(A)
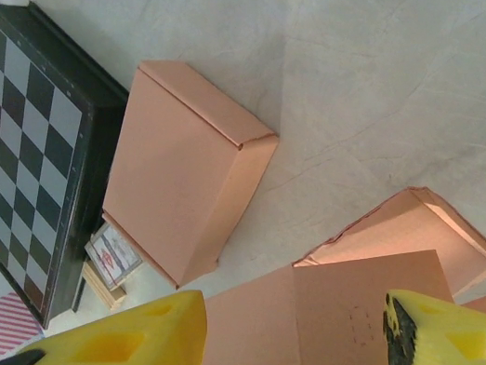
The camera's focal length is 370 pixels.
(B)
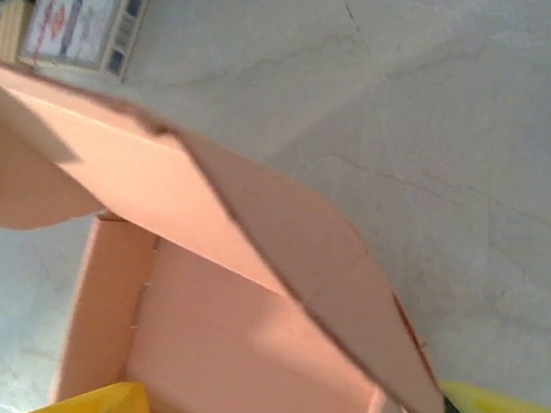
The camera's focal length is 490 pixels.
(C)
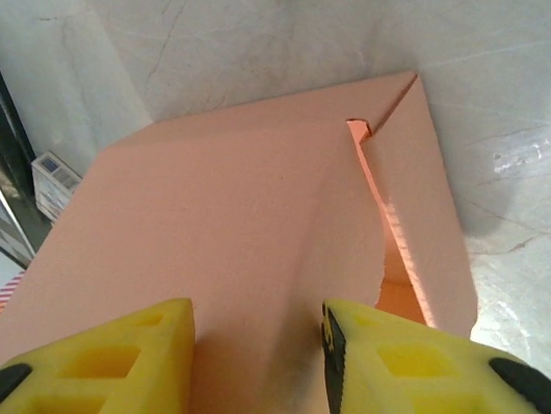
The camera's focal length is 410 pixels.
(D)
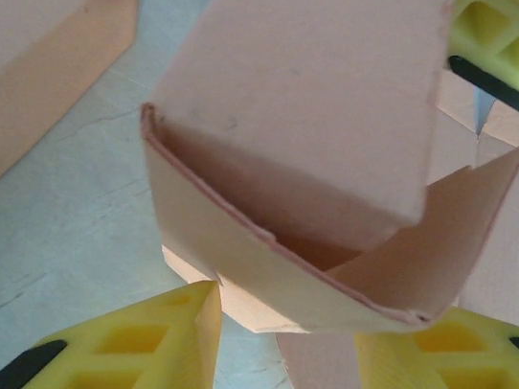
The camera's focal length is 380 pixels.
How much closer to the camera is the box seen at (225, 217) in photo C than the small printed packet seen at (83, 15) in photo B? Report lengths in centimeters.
20 cm.

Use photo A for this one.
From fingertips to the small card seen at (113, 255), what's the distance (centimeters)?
35 cm.

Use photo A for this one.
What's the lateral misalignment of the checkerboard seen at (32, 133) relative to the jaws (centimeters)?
Left 26 cm.

